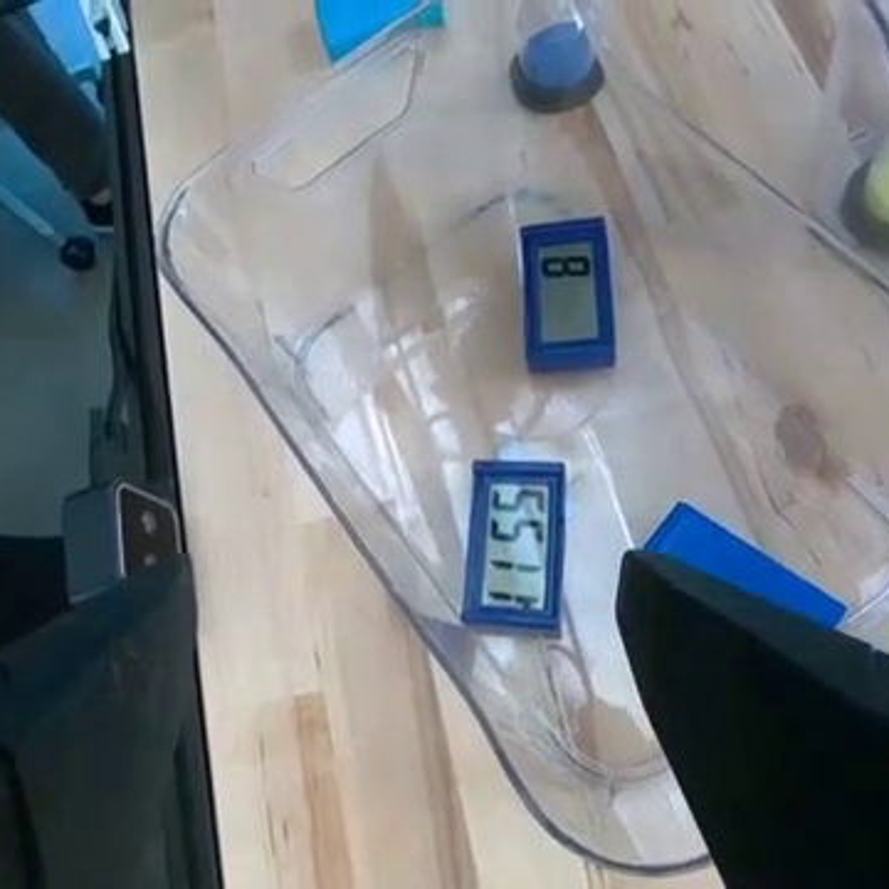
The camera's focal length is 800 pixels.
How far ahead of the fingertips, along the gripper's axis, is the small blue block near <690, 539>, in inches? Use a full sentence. The gripper's remaining advance to be level with the small blue block near <690, 539> is 5.9 inches.
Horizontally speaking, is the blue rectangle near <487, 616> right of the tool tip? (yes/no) yes
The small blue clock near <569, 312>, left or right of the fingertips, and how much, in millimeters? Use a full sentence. Seen from the wrist camera, the small blue clock near <569, 312> is offset from the fingertips by 78 millimeters right.
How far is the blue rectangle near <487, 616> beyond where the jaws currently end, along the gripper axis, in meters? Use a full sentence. The forward distance from the fingertips along the tool axis to the blue rectangle near <487, 616> is 0.151 meters.
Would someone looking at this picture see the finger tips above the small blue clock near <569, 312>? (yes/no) No.
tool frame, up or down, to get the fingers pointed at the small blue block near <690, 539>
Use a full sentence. For pointing at the small blue block near <690, 539>, the required vertical shift in the gripper frame is down.
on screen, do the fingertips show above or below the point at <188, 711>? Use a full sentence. In the picture, the fingertips are above the point at <188, 711>.
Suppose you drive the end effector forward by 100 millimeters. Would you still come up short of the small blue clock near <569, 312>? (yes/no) yes
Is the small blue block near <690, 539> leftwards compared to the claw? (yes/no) no
